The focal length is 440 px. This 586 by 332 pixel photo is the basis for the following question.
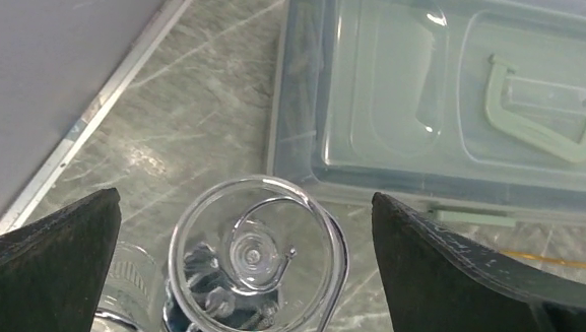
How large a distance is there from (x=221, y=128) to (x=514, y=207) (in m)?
0.316

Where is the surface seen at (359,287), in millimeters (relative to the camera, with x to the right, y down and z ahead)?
(81, 152, 559)

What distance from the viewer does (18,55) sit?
292mm

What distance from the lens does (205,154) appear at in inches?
20.33

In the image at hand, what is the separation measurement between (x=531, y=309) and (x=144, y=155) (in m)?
0.482

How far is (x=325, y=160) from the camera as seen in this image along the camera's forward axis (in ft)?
1.107

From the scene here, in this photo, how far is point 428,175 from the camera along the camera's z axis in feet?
1.174

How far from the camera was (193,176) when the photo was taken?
512mm

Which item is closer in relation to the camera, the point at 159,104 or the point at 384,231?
the point at 384,231

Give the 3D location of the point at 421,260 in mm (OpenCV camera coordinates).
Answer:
(29, 22, 104)

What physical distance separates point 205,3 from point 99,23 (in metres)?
0.168

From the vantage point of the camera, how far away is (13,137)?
0.374 meters

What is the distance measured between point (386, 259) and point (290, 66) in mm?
304

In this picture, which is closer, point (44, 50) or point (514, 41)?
point (44, 50)

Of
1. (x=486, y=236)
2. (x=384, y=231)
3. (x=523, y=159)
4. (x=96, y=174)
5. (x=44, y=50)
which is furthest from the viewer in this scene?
(x=486, y=236)

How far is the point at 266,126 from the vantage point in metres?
0.537

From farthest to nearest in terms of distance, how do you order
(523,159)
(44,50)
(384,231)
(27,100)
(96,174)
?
1. (96,174)
2. (523,159)
3. (27,100)
4. (44,50)
5. (384,231)

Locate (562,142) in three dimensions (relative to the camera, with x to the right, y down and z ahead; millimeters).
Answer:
(227, -20, 384)

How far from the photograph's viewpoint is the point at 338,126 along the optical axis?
1.095 ft

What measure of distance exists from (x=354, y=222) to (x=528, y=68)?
0.267 metres

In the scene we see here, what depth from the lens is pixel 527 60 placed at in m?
0.380

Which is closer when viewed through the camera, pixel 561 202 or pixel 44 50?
pixel 44 50

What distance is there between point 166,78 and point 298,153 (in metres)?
0.231
